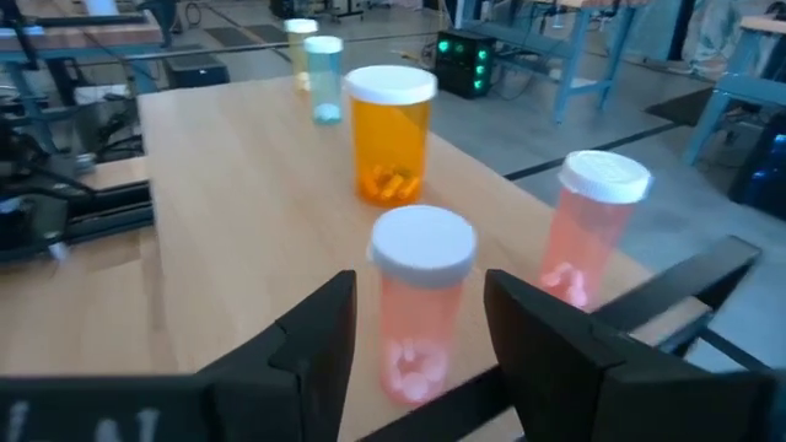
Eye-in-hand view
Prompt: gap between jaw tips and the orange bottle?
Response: Distance is 114 mm.

